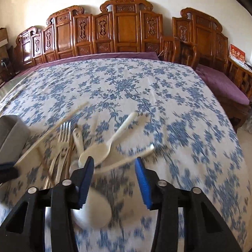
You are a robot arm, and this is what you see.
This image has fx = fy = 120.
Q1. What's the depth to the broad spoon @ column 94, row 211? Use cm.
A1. I'd estimate 11.4 cm.

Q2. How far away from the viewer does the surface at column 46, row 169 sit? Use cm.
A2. I'd say 16.8 cm.

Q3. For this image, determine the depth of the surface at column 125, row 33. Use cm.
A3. Its depth is about 91.8 cm.

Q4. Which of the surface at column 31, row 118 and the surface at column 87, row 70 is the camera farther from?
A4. My answer is the surface at column 87, row 70.

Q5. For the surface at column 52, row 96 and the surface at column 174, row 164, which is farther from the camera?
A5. The surface at column 52, row 96 is deeper.

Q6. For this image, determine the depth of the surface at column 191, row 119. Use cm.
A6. Maybe 25.0 cm.

